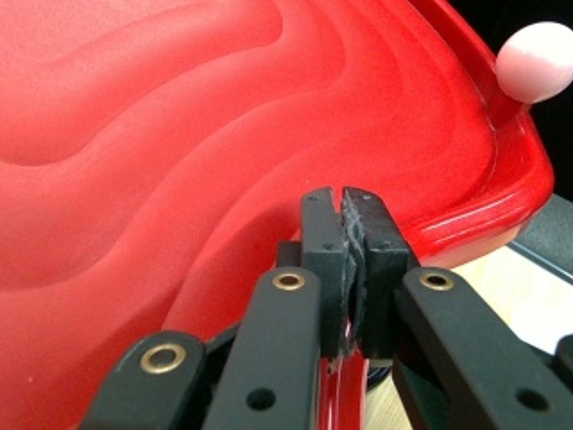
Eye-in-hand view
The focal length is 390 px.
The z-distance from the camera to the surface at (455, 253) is 5.3 in.
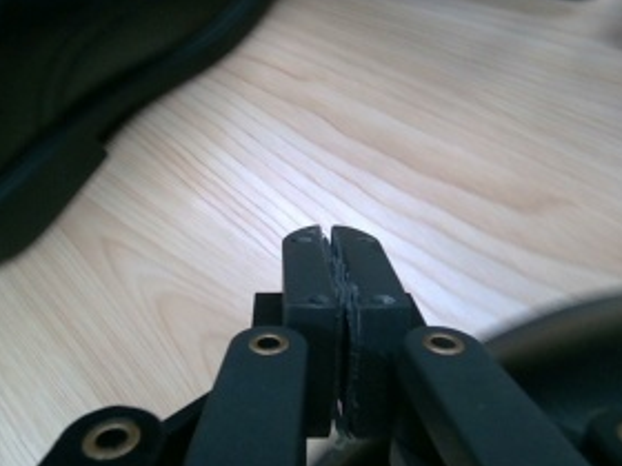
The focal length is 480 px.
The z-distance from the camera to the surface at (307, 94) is 9.6 in.
